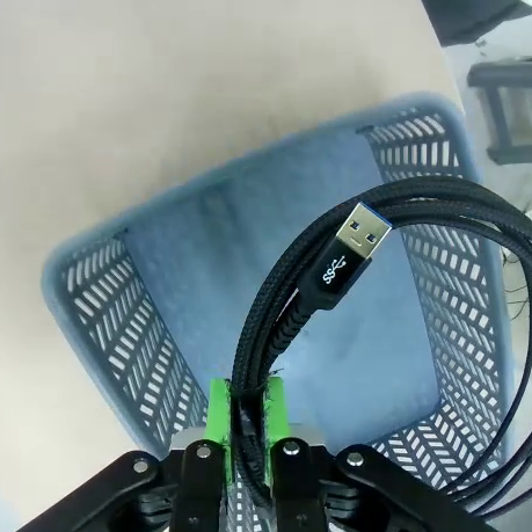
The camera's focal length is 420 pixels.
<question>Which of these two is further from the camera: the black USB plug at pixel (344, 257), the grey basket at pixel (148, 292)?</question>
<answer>I'd go with the grey basket.</answer>
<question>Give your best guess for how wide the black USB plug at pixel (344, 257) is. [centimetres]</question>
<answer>The black USB plug at pixel (344, 257): about 1.3 cm.</answer>
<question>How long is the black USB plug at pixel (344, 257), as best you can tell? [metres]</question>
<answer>0.034 m or so.</answer>
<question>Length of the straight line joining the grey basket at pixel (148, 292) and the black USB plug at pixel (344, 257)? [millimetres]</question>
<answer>Close to 229 mm.</answer>
